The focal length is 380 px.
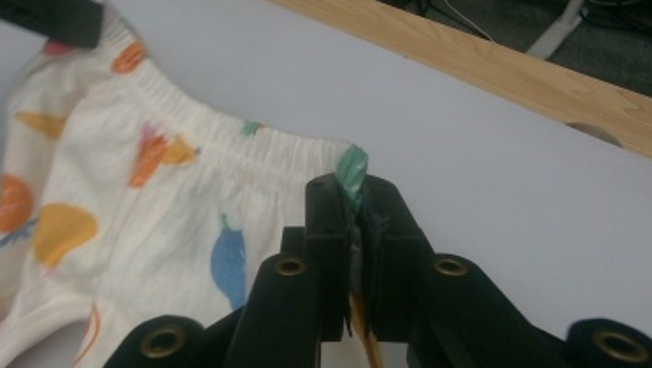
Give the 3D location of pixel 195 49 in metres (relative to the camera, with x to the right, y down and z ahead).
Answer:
(-0.116, -0.119, 0.332)

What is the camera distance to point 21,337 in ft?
0.534

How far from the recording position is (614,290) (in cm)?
20.2

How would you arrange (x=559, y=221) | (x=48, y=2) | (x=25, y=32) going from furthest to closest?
(x=25, y=32), (x=559, y=221), (x=48, y=2)

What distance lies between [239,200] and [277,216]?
0.069ft

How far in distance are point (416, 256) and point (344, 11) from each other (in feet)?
1.270

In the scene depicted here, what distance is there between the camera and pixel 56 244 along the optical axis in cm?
17.1

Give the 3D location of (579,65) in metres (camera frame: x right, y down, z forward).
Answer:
(0.838, -0.393, 1.296)

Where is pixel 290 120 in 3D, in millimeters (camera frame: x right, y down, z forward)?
(-27, -47, 278)

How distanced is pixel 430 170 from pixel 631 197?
12.0 cm

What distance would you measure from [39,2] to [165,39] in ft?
0.632

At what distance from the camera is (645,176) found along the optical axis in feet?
0.812

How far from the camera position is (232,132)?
18.5 centimetres

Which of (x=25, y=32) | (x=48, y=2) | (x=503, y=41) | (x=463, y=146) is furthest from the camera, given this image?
(x=503, y=41)

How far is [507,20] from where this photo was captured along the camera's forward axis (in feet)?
4.853

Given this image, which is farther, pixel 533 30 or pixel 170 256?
pixel 533 30

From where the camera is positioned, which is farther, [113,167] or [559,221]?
[559,221]

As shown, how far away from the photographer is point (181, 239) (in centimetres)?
16.7

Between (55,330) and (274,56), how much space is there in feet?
0.815

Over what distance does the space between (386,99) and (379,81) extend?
0.021 metres

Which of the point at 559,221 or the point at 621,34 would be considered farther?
the point at 621,34

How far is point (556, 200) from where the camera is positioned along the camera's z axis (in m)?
0.236

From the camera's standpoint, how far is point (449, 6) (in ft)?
5.084
